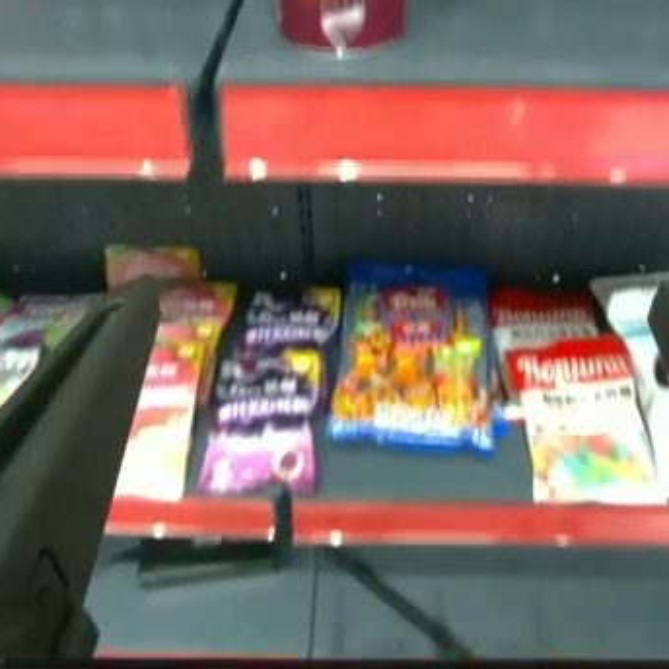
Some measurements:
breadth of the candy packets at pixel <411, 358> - 15 centimeters
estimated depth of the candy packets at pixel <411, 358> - 64 centimeters
